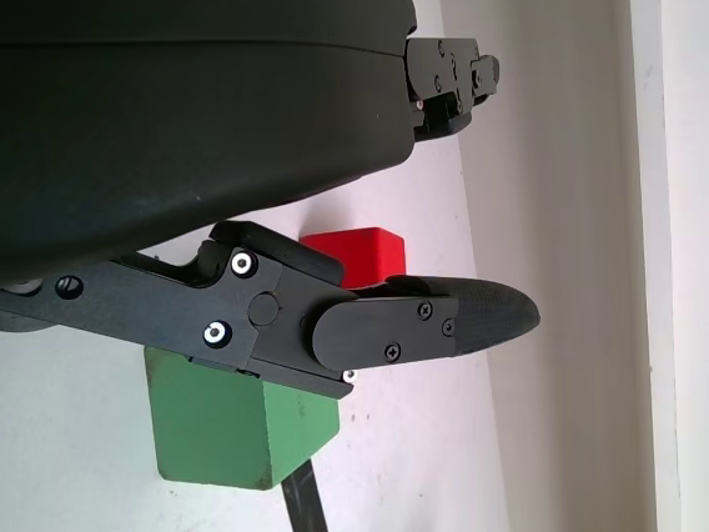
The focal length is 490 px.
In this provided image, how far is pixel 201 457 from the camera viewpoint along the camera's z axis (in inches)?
6.23

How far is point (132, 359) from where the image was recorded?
16.0 cm

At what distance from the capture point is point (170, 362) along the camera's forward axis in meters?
0.16

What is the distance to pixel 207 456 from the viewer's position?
157mm

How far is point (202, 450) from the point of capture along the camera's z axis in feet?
0.52

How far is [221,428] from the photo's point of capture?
0.15 m
